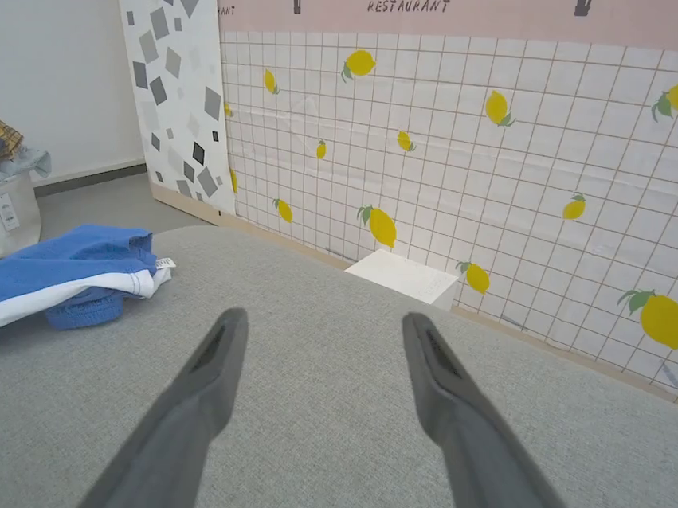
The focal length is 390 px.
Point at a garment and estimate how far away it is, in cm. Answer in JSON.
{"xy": [41, 283], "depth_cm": 34.1}
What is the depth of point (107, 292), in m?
0.361
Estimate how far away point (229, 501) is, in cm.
22.9
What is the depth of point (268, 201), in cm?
122.0
